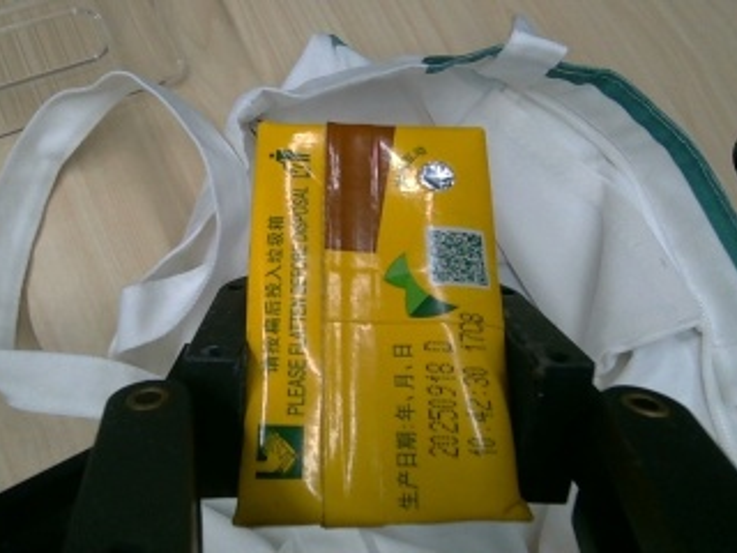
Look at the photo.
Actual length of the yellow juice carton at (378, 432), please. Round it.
Best guess, 0.06 metres.

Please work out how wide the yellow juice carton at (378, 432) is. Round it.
Around 0.04 metres, I'd say.

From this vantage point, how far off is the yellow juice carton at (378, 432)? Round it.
About 0.07 metres.

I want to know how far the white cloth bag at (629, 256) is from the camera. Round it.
About 0.21 metres from the camera.

